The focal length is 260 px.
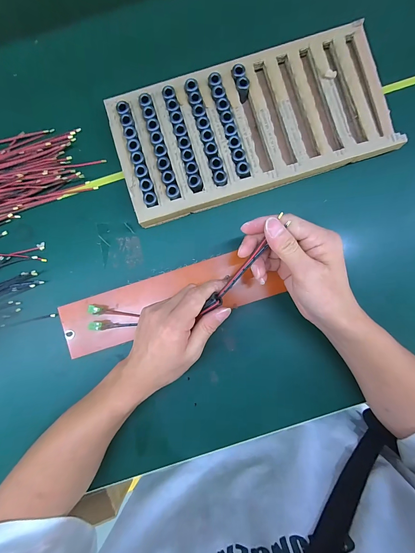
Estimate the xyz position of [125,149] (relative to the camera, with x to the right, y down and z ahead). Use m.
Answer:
(-0.108, -0.167, 0.349)

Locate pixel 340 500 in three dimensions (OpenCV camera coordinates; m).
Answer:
(0.117, 0.196, 0.230)

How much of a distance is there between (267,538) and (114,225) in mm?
368

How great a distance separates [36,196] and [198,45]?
0.346 m

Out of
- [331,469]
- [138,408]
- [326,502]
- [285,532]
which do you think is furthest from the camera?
[138,408]

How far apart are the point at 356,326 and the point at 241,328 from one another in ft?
0.455

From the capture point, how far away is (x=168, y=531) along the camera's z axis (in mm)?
244

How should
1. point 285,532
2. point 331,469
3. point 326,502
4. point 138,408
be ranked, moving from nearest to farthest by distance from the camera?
point 285,532 < point 326,502 < point 331,469 < point 138,408

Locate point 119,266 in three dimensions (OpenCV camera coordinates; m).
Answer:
(-0.121, -0.013, 0.364)

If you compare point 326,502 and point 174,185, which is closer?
point 326,502

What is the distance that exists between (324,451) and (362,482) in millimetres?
59

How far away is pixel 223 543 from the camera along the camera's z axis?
0.684ft

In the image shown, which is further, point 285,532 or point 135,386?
point 135,386

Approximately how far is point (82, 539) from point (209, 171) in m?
0.451

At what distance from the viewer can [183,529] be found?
0.781 feet

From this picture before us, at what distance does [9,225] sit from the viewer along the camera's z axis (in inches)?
14.54

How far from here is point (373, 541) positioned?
18.9 cm

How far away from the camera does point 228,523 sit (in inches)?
9.01

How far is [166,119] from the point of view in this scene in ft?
1.132

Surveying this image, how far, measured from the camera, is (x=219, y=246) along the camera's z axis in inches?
14.36

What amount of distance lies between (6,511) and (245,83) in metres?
0.567

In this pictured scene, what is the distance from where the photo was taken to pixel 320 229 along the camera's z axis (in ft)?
0.831

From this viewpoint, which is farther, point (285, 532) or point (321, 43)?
point (321, 43)
